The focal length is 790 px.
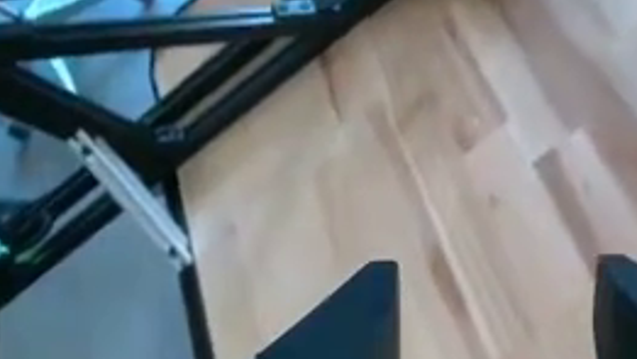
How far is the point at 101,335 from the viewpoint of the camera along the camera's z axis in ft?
7.176

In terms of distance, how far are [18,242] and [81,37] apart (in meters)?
0.337

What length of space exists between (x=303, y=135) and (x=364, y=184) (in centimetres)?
9.1

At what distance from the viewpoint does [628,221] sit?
49.2 centimetres

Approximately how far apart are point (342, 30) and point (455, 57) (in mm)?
129

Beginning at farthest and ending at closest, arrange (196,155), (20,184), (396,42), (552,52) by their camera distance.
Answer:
(20,184), (196,155), (396,42), (552,52)

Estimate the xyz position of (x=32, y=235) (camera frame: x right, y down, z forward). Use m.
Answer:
(-0.303, 0.060, 0.903)

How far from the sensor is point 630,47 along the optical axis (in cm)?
53.1

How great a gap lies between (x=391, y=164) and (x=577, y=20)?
182 millimetres

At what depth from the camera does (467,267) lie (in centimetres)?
55.9

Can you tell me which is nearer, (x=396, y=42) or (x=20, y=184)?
(x=396, y=42)

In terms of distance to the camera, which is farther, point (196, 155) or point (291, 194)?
point (196, 155)

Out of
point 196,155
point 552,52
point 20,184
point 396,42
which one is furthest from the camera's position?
point 20,184

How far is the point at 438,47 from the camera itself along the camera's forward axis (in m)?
0.645

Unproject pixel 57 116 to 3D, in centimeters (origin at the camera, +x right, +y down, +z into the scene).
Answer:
(-22.2, -5.5, 71.7)

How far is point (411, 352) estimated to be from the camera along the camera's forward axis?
56.5cm

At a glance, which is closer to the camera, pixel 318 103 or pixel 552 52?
pixel 552 52

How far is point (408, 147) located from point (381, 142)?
0.096 feet

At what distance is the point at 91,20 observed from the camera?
66.4 cm

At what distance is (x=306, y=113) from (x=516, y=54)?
0.683ft

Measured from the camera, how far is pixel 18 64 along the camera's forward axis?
68.0 centimetres

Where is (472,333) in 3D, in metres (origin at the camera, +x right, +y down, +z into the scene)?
(0.107, 0.105, 0.539)

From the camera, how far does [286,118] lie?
732 mm
